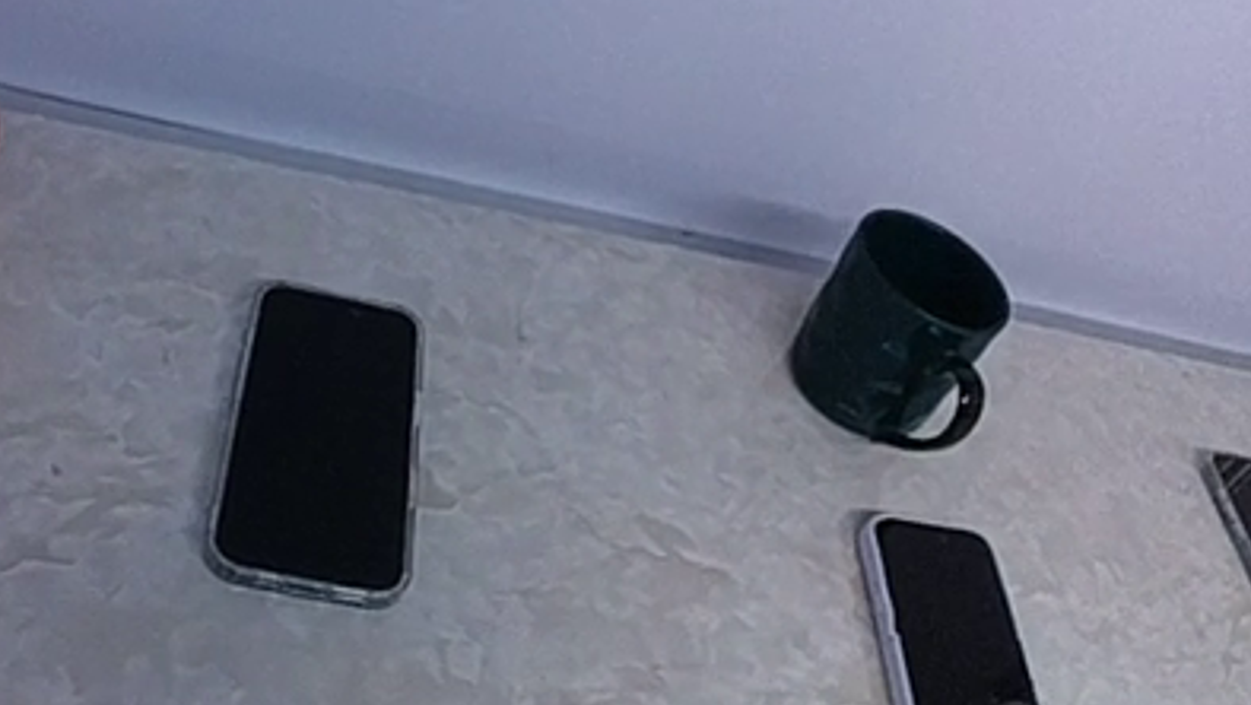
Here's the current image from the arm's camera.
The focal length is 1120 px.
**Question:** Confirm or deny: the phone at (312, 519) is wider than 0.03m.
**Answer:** Yes.

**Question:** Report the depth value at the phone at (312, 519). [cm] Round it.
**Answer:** 40

